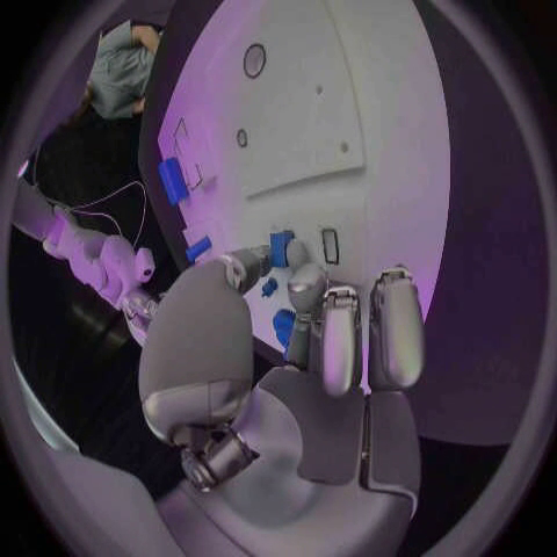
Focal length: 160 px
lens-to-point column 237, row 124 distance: 11 centimeters
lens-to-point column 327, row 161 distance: 8 centimeters
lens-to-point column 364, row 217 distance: 9 centimeters
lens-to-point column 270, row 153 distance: 10 centimeters
